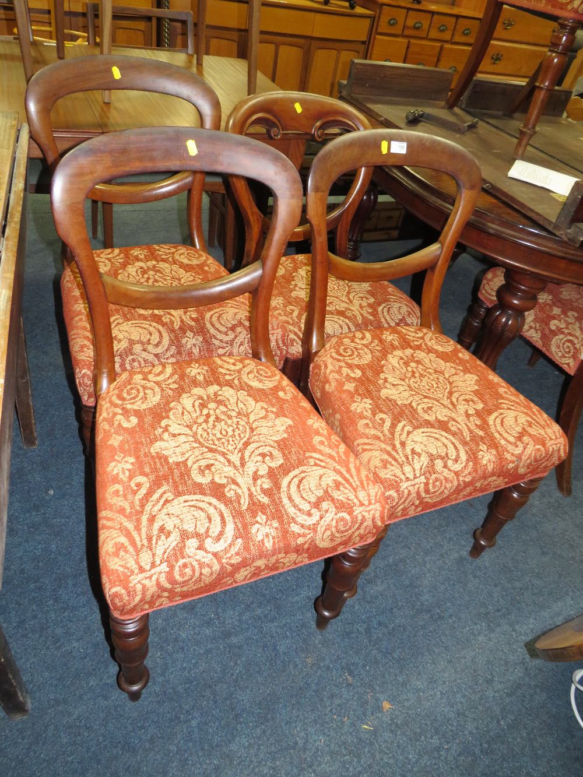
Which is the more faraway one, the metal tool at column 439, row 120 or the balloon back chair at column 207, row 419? The metal tool
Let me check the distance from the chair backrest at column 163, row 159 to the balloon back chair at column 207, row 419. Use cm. 43.1 cm
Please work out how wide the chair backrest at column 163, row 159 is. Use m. 0.405 m
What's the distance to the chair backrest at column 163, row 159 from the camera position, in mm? 1067 mm
